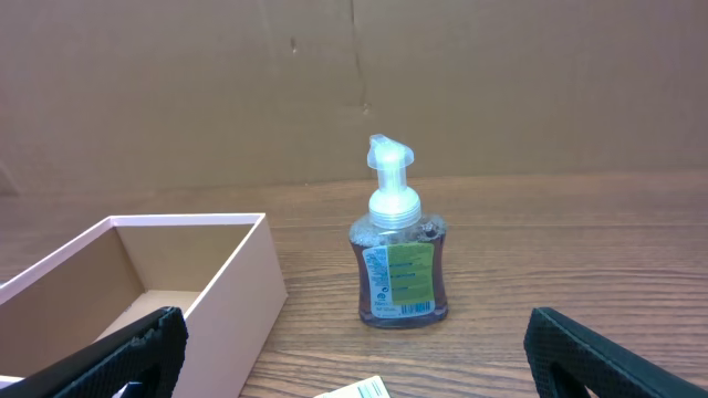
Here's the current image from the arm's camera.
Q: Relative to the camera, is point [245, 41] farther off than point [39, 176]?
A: no
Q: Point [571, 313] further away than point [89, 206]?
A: no
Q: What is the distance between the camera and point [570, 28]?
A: 0.484 metres
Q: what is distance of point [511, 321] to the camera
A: 0.320 metres
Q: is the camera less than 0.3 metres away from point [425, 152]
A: no
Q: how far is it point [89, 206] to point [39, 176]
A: 0.189 metres
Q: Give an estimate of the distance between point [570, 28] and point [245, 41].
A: 0.473 metres
